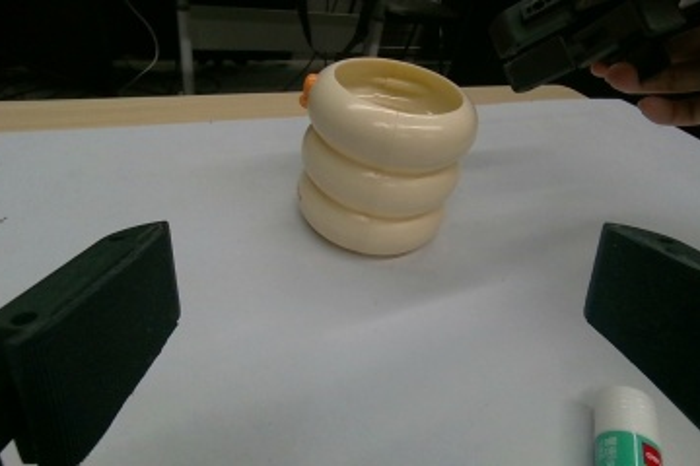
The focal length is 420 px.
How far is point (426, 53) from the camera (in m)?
2.306
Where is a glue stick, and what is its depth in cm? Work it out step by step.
Position in the image: (627, 437)
Edge pixels: (596, 427), (656, 425)
Size in pixels = √((656 − 596)² + (427 − 425)²) = 60 px
True size ≈ 2.6 cm
Distance = focal length × true size ÷ size in pixels = 420 × 2.6 ÷ 60 = 18.2 cm
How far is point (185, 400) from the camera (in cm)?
18.8
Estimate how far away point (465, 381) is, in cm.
22.0
